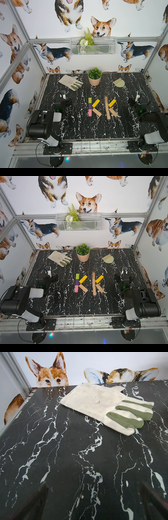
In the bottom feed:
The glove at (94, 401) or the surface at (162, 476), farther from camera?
the glove at (94, 401)
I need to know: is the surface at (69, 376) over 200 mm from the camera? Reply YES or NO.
YES
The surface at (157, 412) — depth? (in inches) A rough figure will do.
9 in
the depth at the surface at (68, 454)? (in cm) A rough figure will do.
20 cm
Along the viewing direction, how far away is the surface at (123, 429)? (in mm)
200 mm
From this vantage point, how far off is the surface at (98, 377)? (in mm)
378 mm
